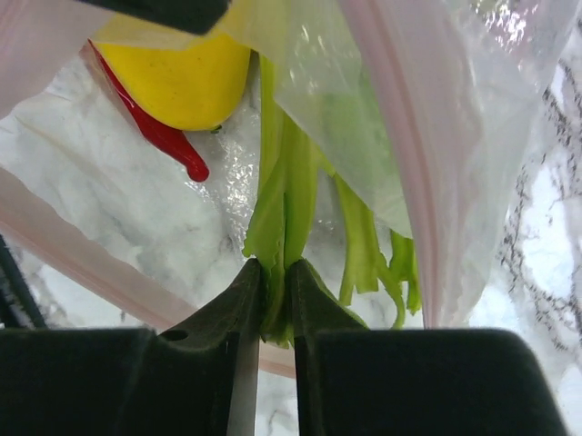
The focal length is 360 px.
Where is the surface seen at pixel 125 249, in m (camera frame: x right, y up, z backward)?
(-0.094, -0.016, -0.199)

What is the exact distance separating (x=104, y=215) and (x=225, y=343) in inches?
6.10

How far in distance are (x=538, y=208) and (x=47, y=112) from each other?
255mm

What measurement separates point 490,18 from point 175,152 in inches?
6.20

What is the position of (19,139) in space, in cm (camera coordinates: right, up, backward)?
(-14.2, 4.2, -18.3)

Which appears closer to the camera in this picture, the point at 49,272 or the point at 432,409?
the point at 432,409

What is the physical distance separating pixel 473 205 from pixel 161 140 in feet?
0.523

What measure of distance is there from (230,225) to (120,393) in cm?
15.8

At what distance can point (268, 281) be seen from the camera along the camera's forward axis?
13.3cm

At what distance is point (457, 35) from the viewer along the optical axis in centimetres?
15.7

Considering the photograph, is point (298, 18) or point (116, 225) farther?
point (116, 225)

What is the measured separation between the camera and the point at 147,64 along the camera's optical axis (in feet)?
0.431

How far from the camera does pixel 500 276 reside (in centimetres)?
19.3

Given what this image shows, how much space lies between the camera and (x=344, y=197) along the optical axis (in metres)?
0.172

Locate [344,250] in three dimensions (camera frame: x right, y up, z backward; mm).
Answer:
(27, -16, -193)

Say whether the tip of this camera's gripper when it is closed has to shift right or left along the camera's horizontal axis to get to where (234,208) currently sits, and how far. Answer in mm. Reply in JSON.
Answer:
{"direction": "left", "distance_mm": 25}

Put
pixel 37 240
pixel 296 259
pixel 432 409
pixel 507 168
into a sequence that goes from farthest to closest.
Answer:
pixel 37 240
pixel 507 168
pixel 296 259
pixel 432 409

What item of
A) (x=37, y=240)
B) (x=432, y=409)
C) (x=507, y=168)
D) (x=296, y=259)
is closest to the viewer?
(x=432, y=409)

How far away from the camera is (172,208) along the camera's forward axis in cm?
19.0

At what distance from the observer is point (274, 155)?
14.6cm

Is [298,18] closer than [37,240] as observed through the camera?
Yes

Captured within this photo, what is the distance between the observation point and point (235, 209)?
18.9cm

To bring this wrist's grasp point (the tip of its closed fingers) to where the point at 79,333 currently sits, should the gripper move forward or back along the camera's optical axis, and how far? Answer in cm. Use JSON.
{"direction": "back", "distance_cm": 11.5}

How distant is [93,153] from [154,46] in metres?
0.082

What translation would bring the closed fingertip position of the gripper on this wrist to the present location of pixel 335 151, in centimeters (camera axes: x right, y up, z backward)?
(2.4, 5.0, -0.7)

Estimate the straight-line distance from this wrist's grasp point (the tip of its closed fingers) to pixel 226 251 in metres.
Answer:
0.056

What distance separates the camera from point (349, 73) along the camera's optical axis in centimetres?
14.9
